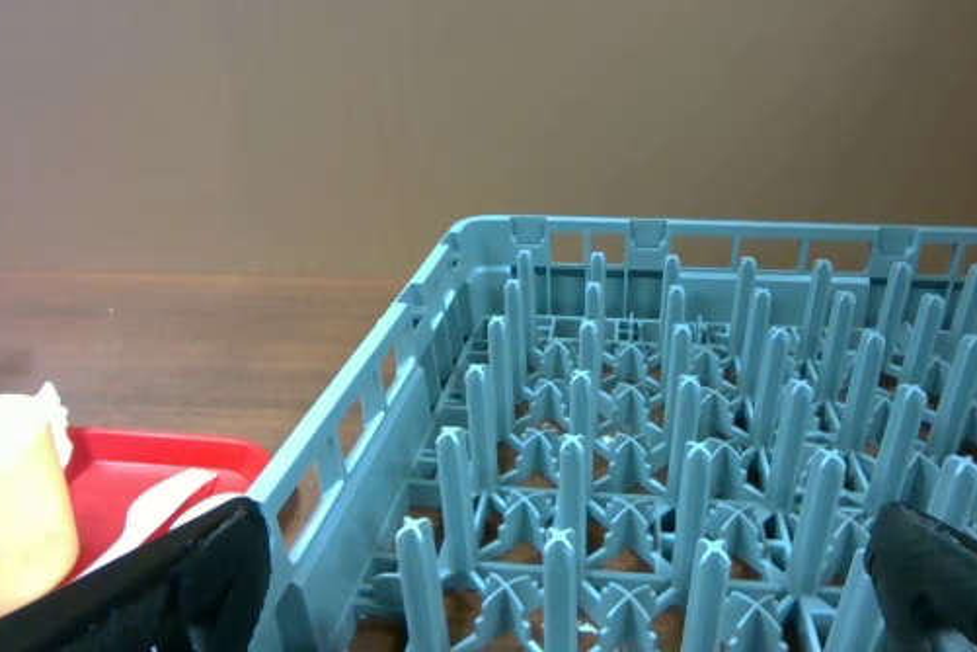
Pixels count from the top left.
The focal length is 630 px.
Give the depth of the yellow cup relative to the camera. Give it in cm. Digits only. 27.6
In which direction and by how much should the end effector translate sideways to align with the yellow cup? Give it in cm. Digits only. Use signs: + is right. -24.5
